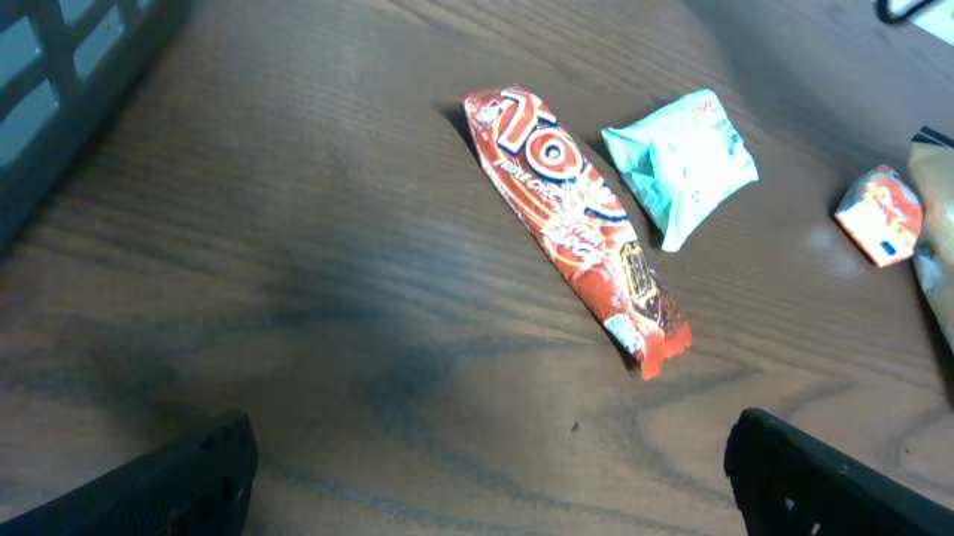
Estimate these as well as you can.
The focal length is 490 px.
**Question:** Estimate how much forward motion is left before the fingertips draw level with the pouch at (678, 161). Report lengths in centimetres.
**Answer:** 20.7 centimeters.

**Question:** side-to-side offset of the bar at (574, 224) from fingertips
Report lengths in centimetres.
**Answer:** Right 4.6 centimeters.

**Question:** I need the approach-axis distance from the fingertips to the bag at (880, 216). Report lengths in centimetres.
**Answer:** 26.0 centimeters.

**Question:** In which lateral direction, left or right, does the bag at (880, 216) sit relative to the gripper?
**Answer:** Right.

**Question:** do i go right to grab the pouch at (678, 161)?
**Answer:** Yes.

**Question:** How far forward along the tool axis does the bar at (574, 224) sit relative to the gripper's fingertips (centimetres)?
**Answer:** 14.8 centimeters.

